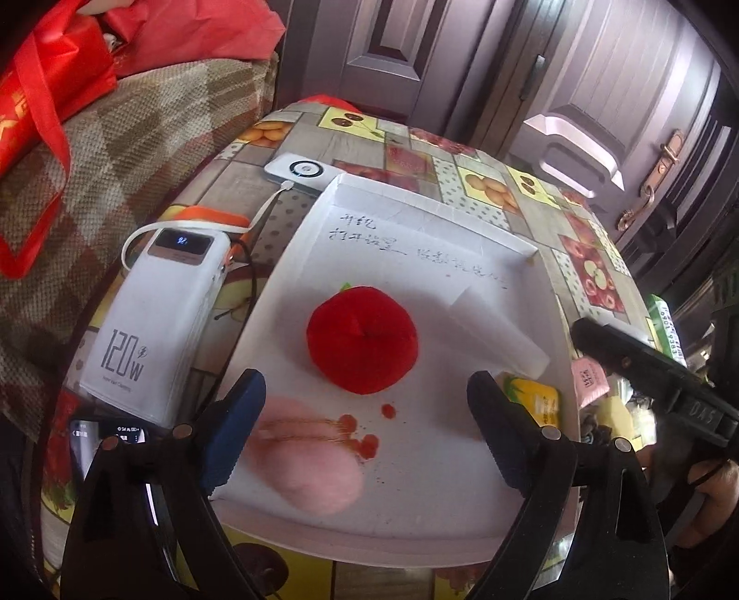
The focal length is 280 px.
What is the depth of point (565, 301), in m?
0.321
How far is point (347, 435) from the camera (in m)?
0.169
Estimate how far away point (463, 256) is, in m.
0.300
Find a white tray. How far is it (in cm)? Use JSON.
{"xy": [437, 503], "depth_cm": 15.2}
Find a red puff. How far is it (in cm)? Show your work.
Location: (363, 340)
Edge pixels: (331, 297), (393, 383)
Apparent span = √((393 - 331)² + (383 - 297)²) = 106 px
Actual span ≈ 6.4 cm
Depth = focal length · actual span / apparent span = 280 · 6.4 / 106 = 16.9 cm
